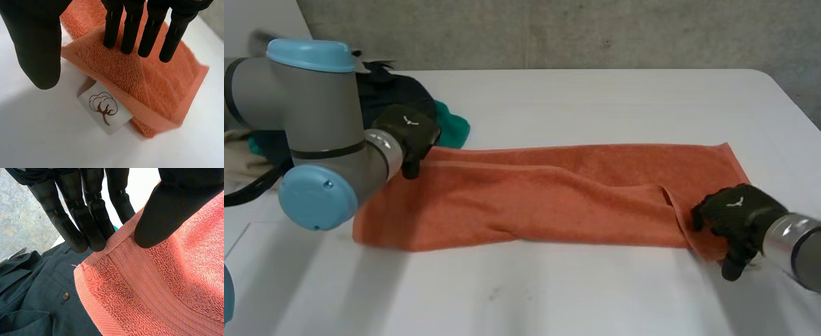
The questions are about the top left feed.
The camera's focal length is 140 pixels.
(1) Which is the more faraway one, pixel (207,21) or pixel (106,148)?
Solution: pixel (207,21)
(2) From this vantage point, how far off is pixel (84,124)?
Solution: approx. 19 centimetres
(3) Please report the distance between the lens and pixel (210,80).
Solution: approx. 31 centimetres
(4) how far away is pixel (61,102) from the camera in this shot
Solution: approx. 19 centimetres
